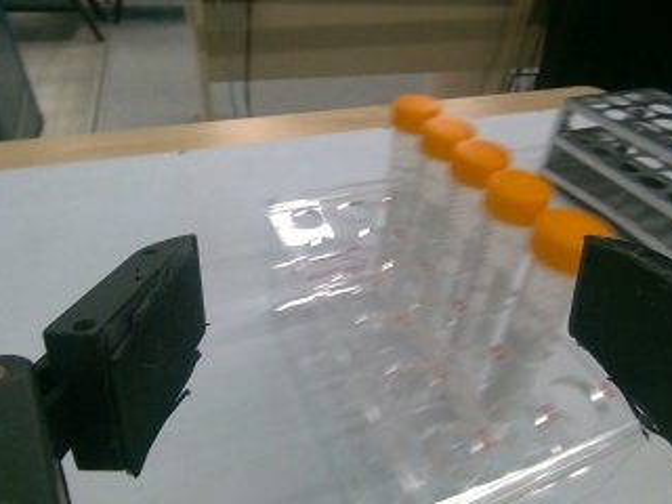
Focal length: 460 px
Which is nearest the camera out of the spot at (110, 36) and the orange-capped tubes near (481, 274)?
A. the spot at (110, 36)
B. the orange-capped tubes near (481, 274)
B.
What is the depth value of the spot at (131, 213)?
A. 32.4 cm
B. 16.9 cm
A.
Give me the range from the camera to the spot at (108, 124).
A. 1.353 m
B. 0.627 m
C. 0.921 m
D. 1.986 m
D.
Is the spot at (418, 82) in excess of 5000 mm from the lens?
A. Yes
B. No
B.
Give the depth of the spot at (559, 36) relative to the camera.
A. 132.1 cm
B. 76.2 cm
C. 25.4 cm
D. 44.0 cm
A.
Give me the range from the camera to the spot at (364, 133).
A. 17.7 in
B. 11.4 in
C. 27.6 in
A.
